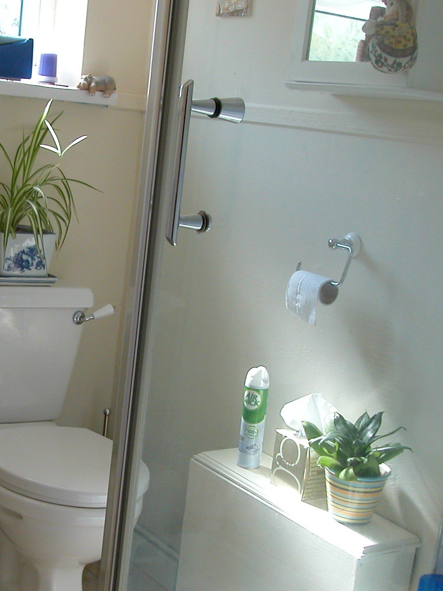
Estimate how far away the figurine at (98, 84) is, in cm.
275.4
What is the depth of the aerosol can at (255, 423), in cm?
231.3
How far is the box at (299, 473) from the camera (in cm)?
218.3
